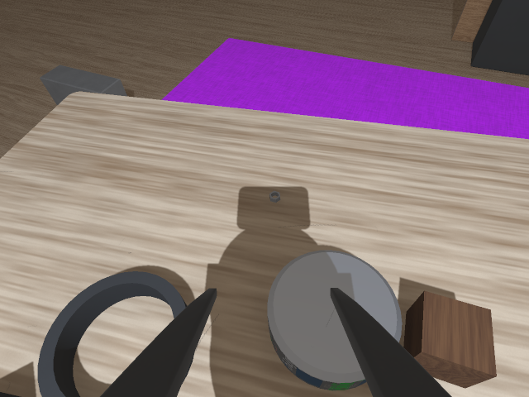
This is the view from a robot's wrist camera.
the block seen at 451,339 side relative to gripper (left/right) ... Right.
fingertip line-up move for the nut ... Right 0.1 inches; up 0.9 inches.
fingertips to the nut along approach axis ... 7.0 inches.
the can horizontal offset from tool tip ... Right 1.1 inches.
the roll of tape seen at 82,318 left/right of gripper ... Left.
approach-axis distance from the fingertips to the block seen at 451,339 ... 2.0 inches.
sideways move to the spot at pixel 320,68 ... Right 2.7 inches.
